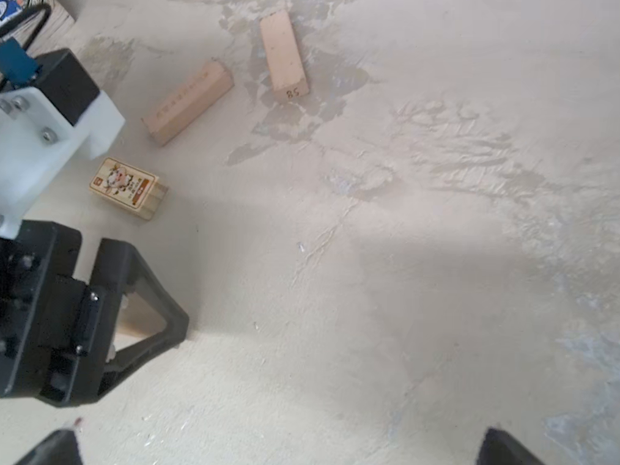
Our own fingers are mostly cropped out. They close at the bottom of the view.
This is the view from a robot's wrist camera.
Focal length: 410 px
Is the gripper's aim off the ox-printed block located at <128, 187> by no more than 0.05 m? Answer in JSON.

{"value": false}

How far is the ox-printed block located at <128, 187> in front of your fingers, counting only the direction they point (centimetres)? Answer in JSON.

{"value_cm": 22.5}

